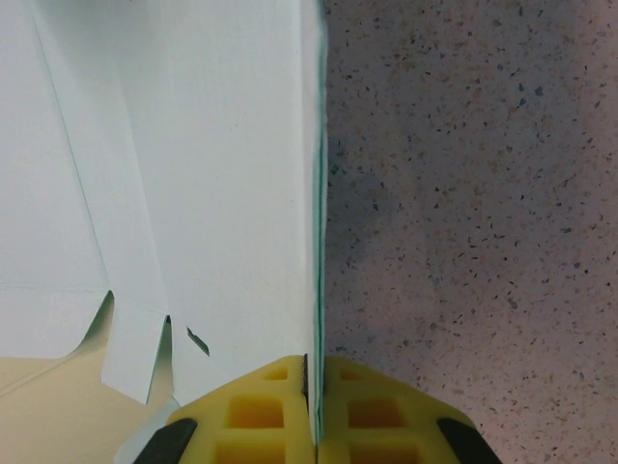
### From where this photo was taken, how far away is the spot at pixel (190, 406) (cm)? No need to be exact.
Looks like 7 cm.

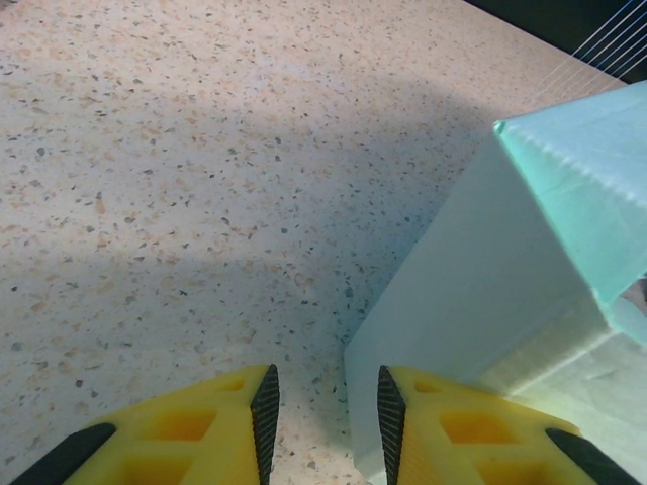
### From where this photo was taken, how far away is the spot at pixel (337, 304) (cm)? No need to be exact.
Looks like 17 cm.

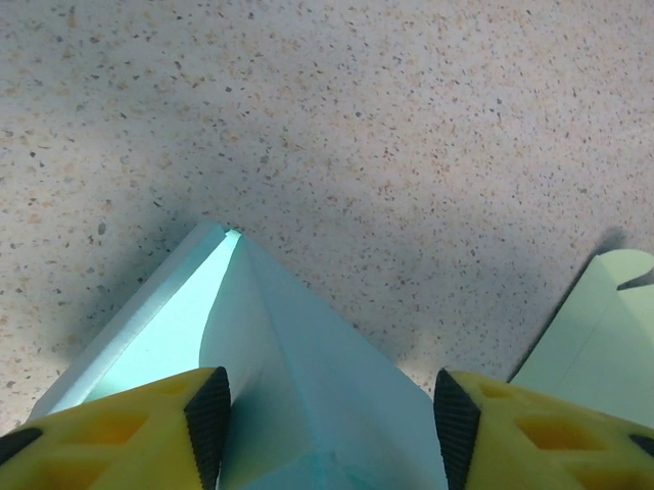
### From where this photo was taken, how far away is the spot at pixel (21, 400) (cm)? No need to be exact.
Looks like 18 cm.

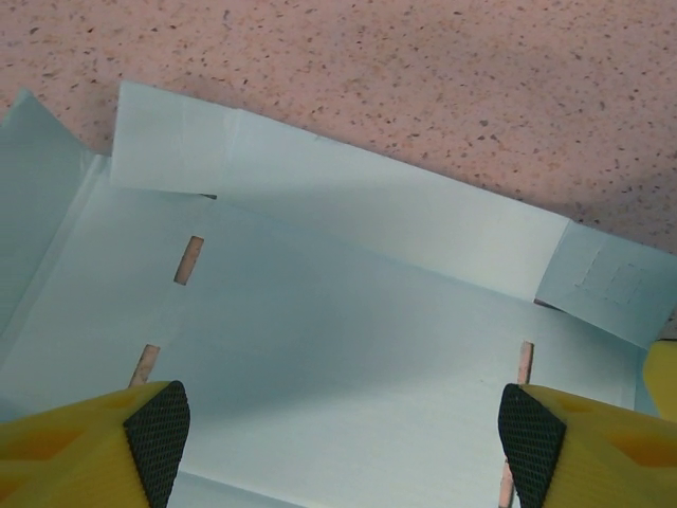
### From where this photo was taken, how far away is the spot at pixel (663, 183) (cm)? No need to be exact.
Looks like 21 cm.

